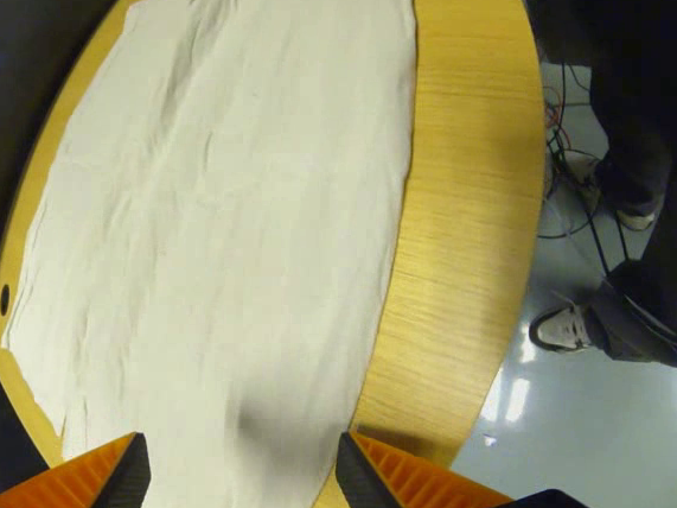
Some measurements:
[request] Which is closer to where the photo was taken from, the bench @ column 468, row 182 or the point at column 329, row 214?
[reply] bench @ column 468, row 182
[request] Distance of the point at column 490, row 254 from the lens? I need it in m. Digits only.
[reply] 0.138
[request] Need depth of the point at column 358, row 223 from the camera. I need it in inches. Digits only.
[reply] 6.5
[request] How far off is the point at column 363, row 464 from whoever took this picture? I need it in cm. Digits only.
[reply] 11.2
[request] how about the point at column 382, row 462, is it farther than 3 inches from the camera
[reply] Yes
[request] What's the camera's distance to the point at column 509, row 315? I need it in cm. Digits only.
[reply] 13.0
